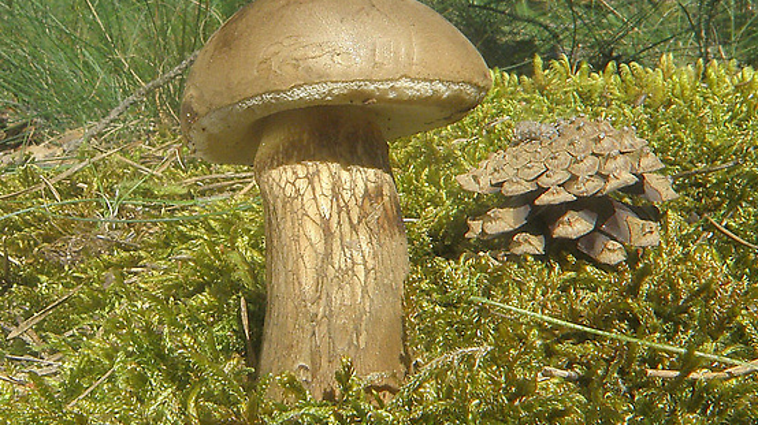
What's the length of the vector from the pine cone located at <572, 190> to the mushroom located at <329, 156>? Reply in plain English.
It comes to 2.5 inches.
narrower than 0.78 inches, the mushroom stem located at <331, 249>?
no
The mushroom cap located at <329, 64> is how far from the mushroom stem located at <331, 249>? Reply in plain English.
About 1.8 inches apart.
